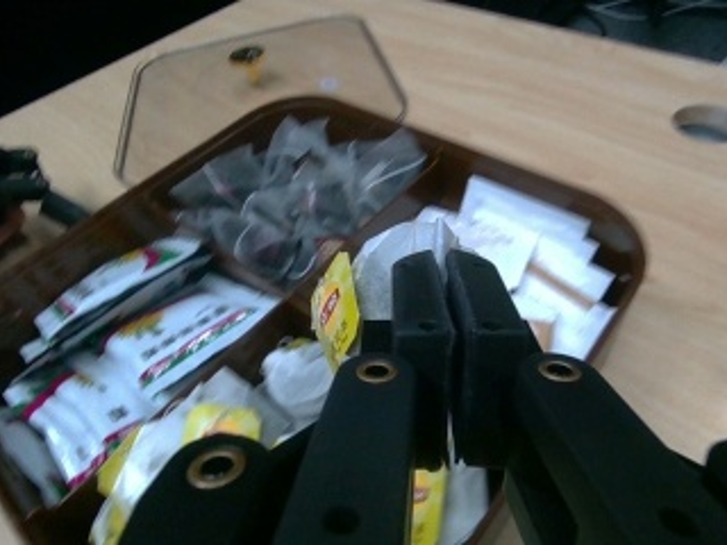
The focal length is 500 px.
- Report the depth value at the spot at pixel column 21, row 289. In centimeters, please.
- 26.4 cm
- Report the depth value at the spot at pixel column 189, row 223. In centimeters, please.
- 28.8 cm
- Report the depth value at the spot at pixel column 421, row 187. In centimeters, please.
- 28.0 cm
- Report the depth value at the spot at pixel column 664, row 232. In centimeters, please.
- 28.7 cm
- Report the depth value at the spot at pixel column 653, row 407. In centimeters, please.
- 22.2 cm
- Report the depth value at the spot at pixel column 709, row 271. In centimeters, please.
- 26.5 cm
